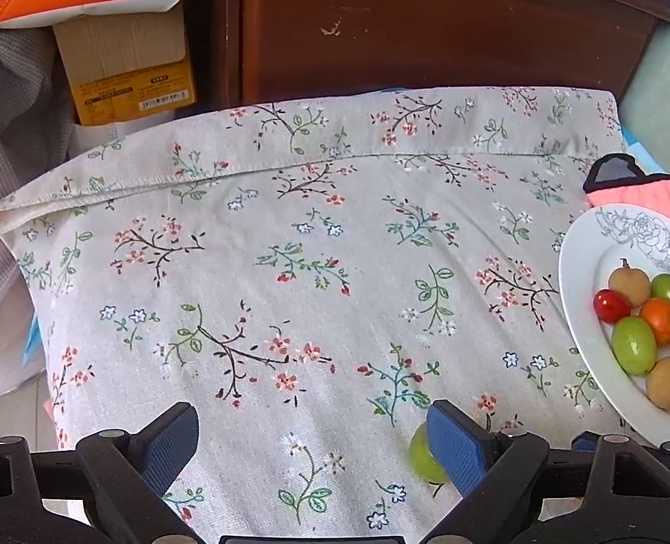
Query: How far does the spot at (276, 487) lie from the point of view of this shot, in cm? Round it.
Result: From the viewpoint of this photo, the spot at (276, 487) is 19 centimetres away.
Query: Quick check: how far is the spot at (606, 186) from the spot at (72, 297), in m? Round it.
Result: The vector from the spot at (606, 186) to the spot at (72, 297) has a length of 0.39 metres.
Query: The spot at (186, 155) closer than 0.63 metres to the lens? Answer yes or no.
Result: Yes
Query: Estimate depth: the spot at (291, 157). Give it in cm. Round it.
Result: From where the picture was taken, the spot at (291, 157) is about 32 centimetres away.
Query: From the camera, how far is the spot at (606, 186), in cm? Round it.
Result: In this image, the depth of the spot at (606, 186) is roughly 33 centimetres.
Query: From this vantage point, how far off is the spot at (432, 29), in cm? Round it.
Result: Seen from the camera, the spot at (432, 29) lies at a depth of 33 centimetres.
